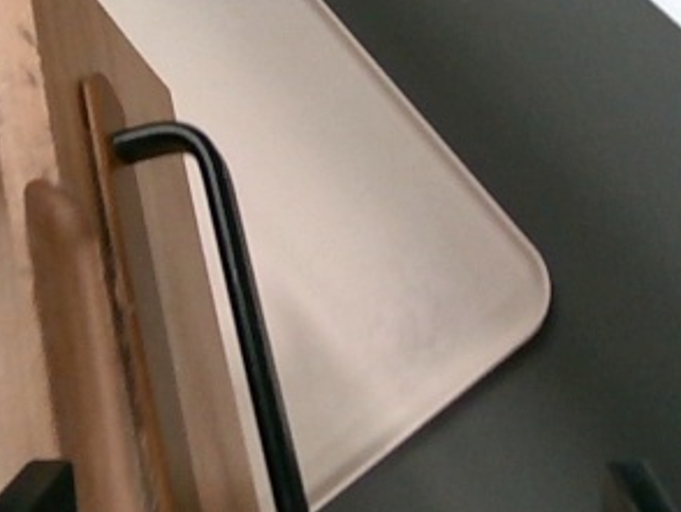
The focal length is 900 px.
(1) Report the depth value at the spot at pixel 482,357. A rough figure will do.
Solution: approx. 50cm
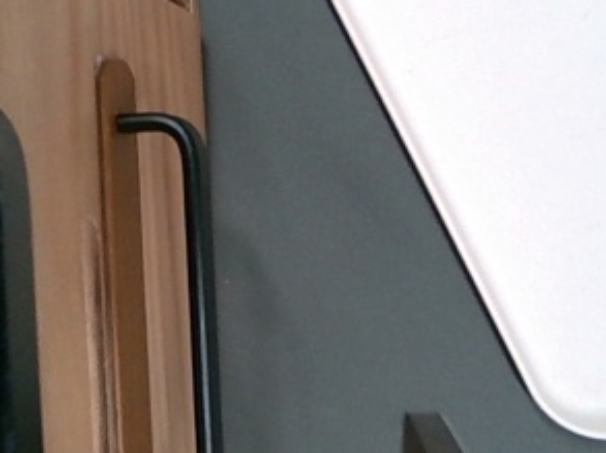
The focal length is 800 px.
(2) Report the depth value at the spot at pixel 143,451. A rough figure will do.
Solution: approx. 29cm
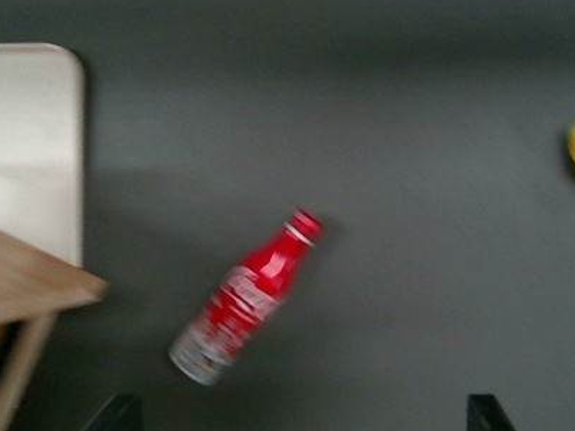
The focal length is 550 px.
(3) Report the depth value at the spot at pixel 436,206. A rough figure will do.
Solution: approx. 53cm
